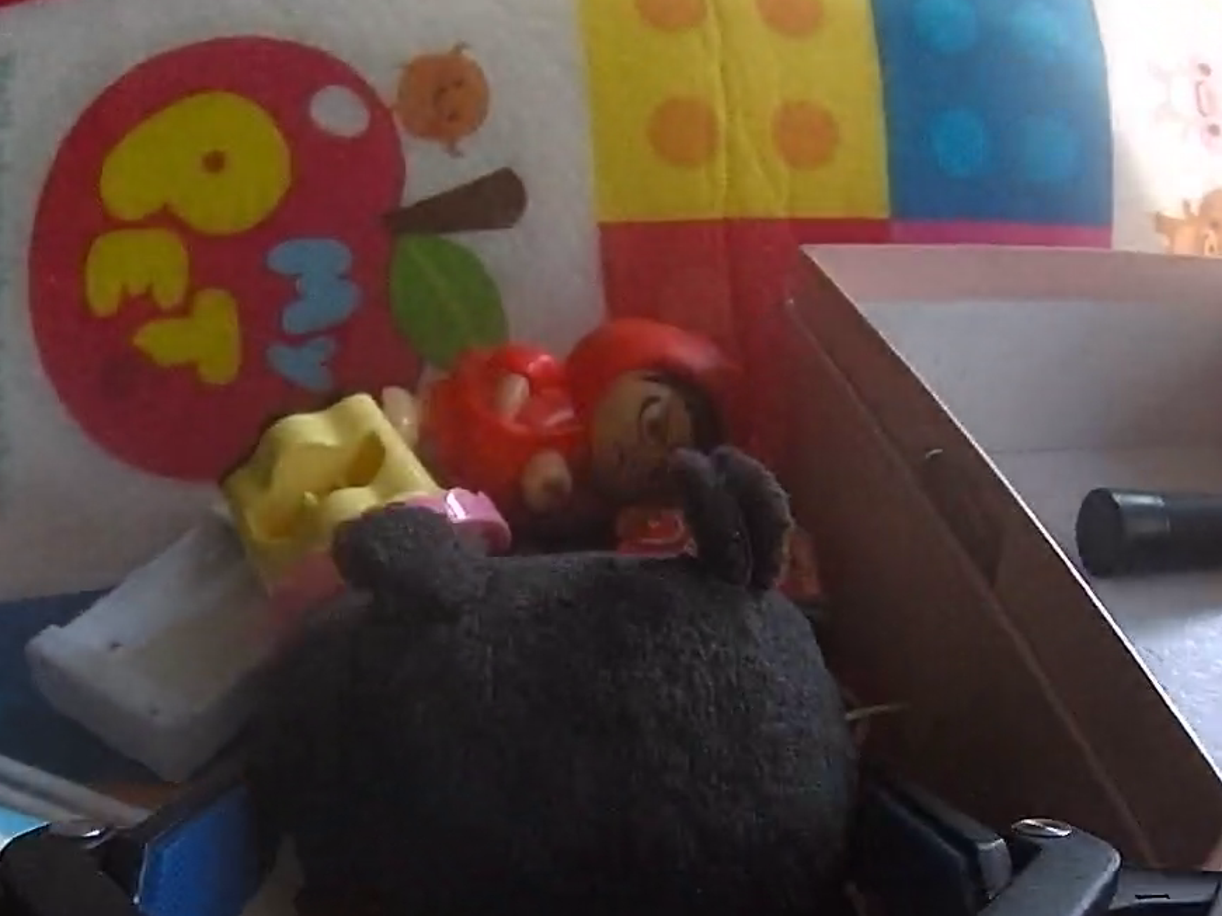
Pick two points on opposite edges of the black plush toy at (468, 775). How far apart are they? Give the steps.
Real span ≈ 7.9 cm
Endpoints: (263, 814), (844, 704)
Apparent span = √((844 - 263)² + (814 - 704)²) = 591 px
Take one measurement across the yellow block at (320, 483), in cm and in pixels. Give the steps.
Real span ≈ 4.0 cm
Endpoints: (239, 539), (400, 429)
Apparent span = √((400 - 239)² + (539 - 429)²) = 195 px
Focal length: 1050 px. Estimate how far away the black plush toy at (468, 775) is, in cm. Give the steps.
Depth = focal length · real span / apparent span = 1050 · 7.9 / 591 = 14.0 cm
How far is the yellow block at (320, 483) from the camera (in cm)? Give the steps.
Depth = focal length · real span / apparent span = 1050 · 4.0 / 195 = 21.5 cm
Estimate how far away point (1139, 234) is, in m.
0.34
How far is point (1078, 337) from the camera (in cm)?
27.6
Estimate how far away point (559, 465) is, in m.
0.25
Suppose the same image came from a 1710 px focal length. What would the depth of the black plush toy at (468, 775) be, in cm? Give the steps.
Depth = focal length · real span / apparent span = 1710 · 7.9 / 591 = 22.9 cm
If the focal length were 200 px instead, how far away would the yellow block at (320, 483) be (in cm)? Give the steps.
Depth = focal length · real span / apparent span = 200 · 4.0 / 195 = 4.1 cm
